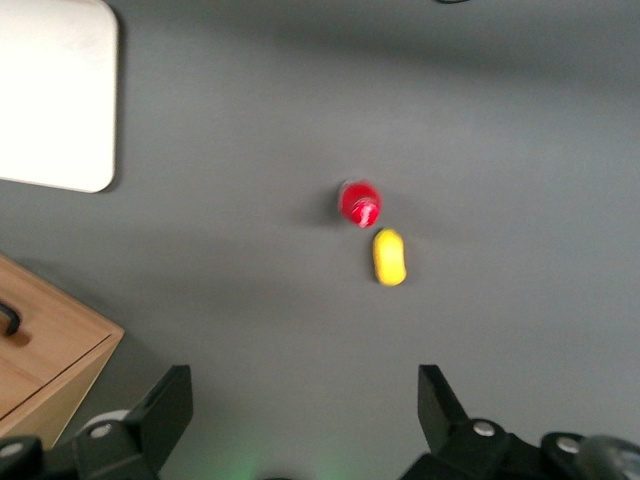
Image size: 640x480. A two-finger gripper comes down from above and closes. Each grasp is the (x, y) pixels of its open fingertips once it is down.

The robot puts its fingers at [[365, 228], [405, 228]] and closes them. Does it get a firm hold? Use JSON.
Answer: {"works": false, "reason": "slips"}

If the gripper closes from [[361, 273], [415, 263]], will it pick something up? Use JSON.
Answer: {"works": true}

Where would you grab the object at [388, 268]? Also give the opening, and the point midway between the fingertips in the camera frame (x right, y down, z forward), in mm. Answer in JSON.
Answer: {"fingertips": [[367, 256], [406, 253]], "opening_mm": 60, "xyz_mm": [94, 22, 584]}

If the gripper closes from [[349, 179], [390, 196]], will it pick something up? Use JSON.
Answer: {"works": false, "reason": "slips"}

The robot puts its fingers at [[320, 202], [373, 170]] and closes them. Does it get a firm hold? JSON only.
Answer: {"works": false, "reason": "misses"}

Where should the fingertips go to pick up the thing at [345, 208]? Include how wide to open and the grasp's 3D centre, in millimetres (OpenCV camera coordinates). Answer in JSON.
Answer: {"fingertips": [[338, 220], [380, 192]], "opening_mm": 57, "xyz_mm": [39, -39, 439]}

